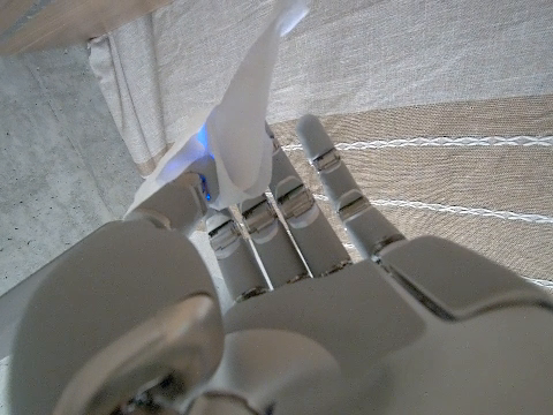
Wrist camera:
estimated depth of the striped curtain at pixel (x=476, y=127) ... 384 millimetres.
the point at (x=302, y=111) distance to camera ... 506 millimetres.
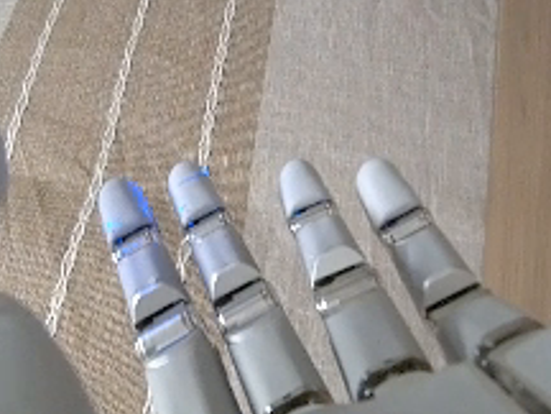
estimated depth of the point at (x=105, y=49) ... 675 millimetres.
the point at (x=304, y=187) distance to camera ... 155 millimetres.
